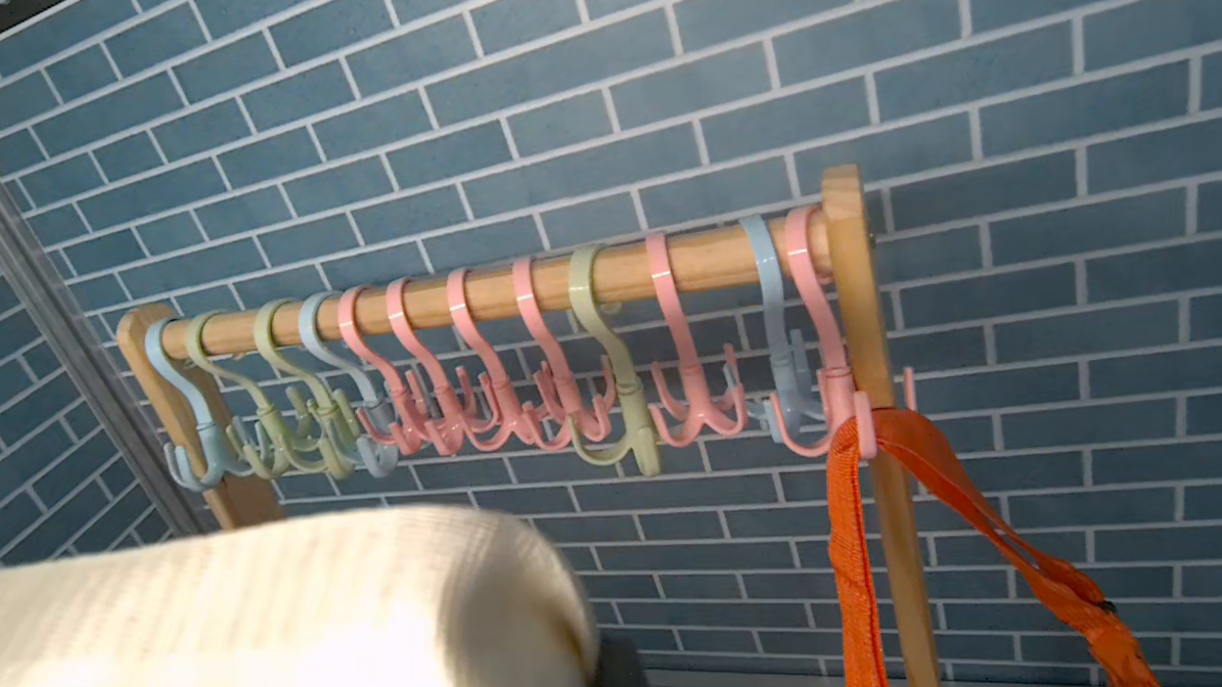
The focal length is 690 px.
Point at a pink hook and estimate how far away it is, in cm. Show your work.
Pixel: (696, 413)
Opposite edges: (660, 234), (703, 429)
Size in pixels = √((703 - 660)² + (429 - 234)²) = 200 px
Real size ≈ 11.3 cm
Depth = focal length × real size / size in pixels = 690 × 11.3 / 200 = 39.0 cm
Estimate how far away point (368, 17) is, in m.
0.581
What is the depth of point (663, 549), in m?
0.751
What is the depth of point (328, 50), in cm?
60.2
